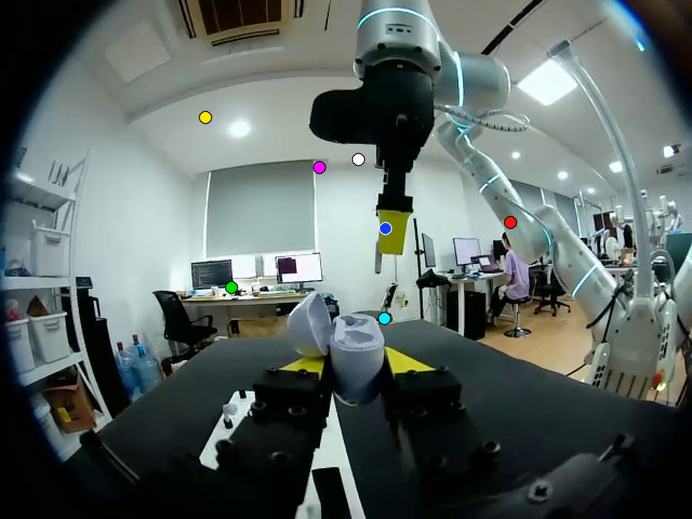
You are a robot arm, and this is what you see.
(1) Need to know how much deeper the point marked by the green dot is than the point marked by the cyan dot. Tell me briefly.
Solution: by 0.65m
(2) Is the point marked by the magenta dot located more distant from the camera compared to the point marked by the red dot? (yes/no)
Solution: Yes.
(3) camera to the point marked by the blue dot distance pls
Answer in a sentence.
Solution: It's 0.18m away.
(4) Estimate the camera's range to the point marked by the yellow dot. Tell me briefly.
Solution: Looks like 1.45m.
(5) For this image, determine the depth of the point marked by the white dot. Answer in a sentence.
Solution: I'd estimate 2.92m.
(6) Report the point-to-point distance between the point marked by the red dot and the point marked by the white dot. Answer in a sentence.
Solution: They're about 2.77m apart.
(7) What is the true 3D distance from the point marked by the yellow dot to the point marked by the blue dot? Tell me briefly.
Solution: Somewhere around 2.35m.
